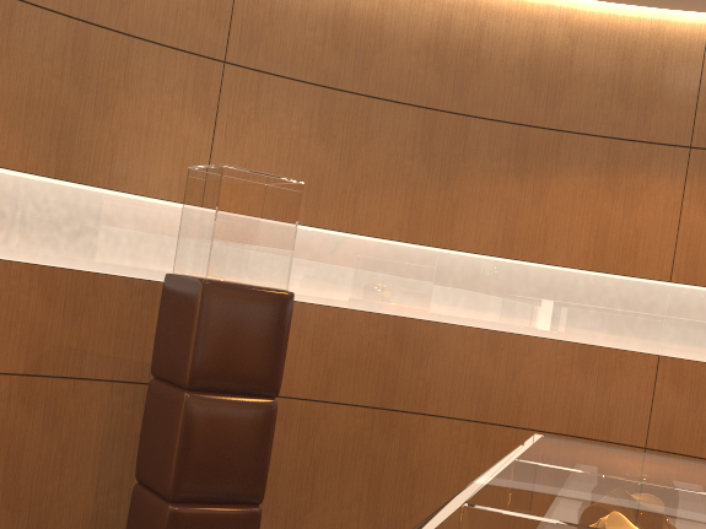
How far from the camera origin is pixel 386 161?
594 centimetres

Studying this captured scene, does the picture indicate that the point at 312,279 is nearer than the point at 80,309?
No

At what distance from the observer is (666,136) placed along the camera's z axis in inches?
233

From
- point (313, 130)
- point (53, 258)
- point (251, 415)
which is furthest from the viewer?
point (313, 130)

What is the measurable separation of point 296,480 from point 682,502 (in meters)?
4.00

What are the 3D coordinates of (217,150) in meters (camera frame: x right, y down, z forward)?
(-0.68, -0.58, 5.63)

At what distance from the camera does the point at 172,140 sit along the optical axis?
5.51 m

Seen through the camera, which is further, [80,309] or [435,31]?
[435,31]

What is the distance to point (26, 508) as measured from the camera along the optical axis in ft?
17.0

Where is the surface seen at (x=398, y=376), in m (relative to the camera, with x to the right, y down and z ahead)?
(0.25, 0.61, 5.95)

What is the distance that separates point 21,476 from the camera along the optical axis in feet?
16.9

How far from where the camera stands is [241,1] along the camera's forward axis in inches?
223

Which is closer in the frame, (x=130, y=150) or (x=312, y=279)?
(x=130, y=150)

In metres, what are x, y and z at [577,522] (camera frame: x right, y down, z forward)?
(0.35, 0.40, 1.66)

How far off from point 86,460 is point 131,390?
40 centimetres

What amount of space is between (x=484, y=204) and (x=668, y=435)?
5.29 feet

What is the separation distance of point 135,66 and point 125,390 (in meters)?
1.58

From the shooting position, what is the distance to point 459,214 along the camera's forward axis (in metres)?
5.99

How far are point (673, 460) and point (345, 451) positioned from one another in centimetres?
333

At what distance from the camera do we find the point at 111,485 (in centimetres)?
543

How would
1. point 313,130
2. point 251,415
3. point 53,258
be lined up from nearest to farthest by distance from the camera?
point 251,415 → point 53,258 → point 313,130

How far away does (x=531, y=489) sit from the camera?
1923mm

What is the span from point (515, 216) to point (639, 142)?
793 mm
